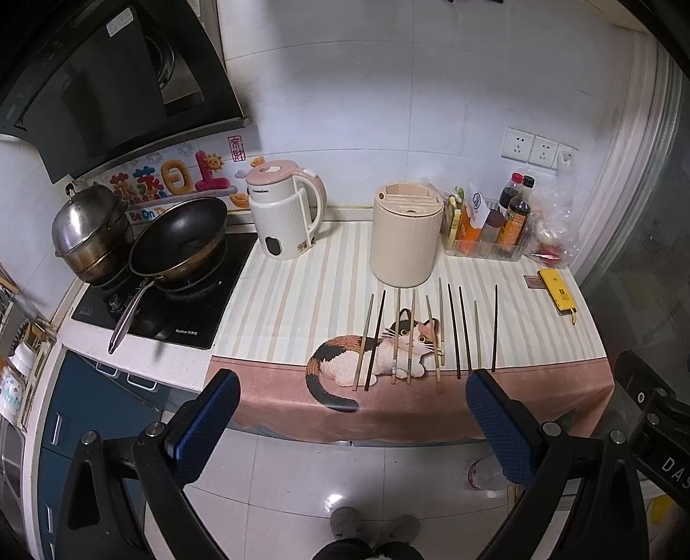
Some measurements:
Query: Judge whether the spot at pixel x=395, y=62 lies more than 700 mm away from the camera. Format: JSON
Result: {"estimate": false}
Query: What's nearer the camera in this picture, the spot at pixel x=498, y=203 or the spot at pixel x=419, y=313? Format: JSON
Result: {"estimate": "spot at pixel x=419, y=313"}
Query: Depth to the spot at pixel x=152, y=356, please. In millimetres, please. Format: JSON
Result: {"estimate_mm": 521}
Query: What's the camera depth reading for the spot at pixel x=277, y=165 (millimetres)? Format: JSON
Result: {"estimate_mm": 607}
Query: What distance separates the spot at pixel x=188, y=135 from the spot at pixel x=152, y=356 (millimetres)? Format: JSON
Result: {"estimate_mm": 549}
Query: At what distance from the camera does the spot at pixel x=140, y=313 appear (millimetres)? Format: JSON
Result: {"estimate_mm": 602}
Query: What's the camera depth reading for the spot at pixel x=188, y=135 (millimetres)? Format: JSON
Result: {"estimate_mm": 536}
